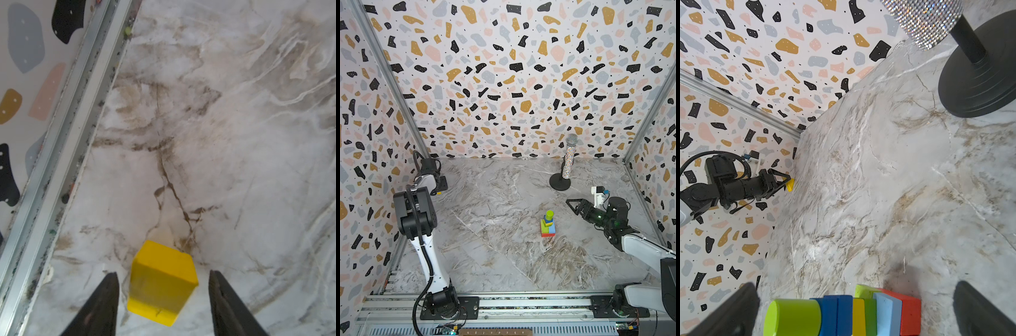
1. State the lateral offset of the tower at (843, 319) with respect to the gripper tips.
Left 0.9 cm
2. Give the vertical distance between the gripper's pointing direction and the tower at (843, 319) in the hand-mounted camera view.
Down 9.5 cm
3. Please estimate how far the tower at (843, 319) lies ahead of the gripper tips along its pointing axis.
4.3 cm
